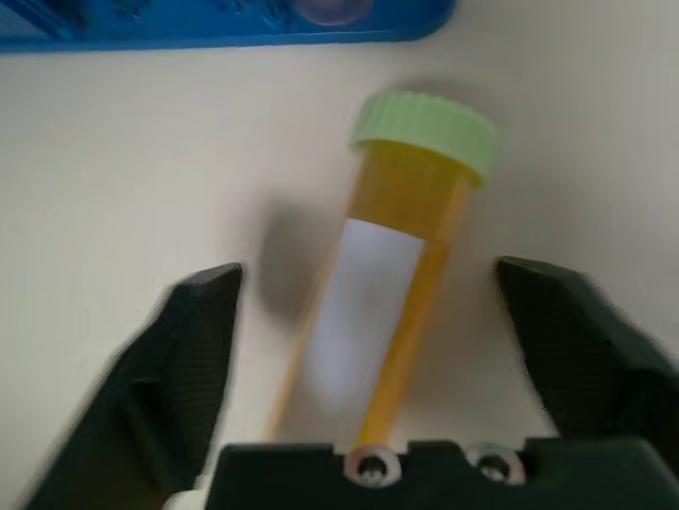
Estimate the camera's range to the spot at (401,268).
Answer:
90 mm
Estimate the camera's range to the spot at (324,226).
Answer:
116 mm
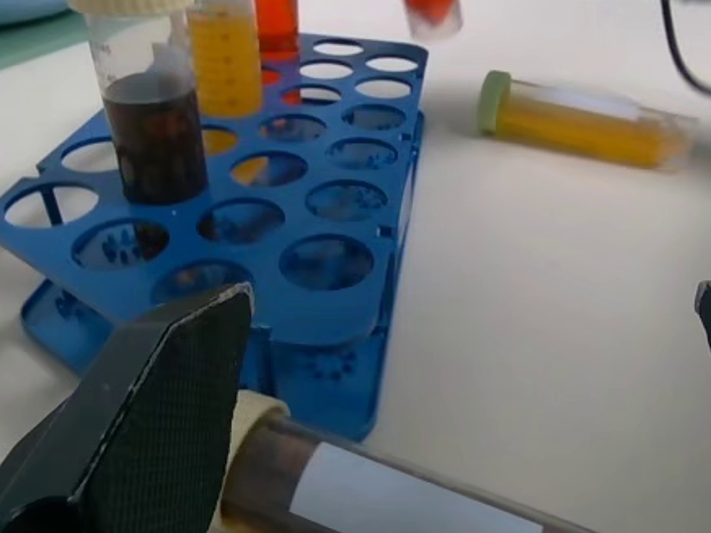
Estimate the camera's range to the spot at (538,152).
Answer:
341 mm
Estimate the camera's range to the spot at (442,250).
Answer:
271 mm
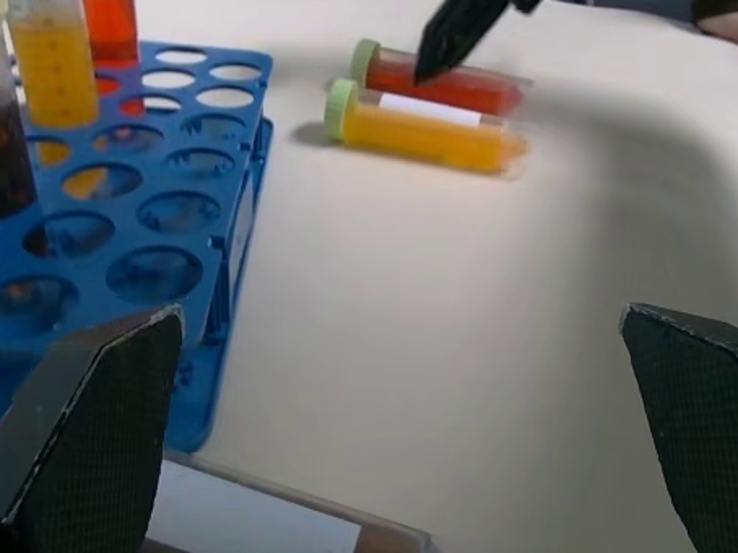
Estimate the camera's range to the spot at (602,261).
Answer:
295 mm
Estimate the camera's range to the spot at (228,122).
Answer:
280 mm
